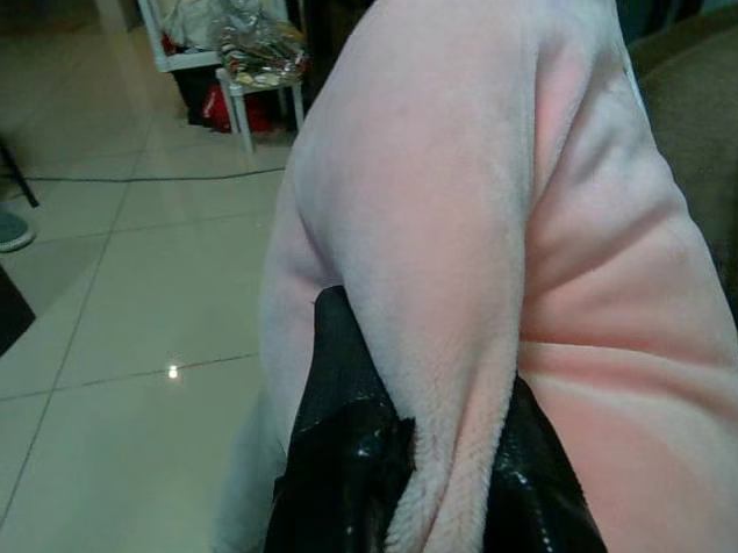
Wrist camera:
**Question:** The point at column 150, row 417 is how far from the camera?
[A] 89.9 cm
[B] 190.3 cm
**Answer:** [A]

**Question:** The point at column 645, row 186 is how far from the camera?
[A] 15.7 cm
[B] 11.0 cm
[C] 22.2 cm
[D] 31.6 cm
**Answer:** [B]

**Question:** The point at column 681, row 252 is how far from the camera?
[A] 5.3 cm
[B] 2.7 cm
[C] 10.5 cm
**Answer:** [C]

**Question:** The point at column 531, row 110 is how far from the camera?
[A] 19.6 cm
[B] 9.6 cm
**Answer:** [B]

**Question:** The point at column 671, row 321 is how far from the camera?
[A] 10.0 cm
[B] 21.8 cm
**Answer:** [A]

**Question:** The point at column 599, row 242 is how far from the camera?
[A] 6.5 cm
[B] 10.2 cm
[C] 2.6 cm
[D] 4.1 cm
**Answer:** [B]

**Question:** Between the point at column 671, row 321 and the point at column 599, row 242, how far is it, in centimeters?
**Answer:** 2.2 cm

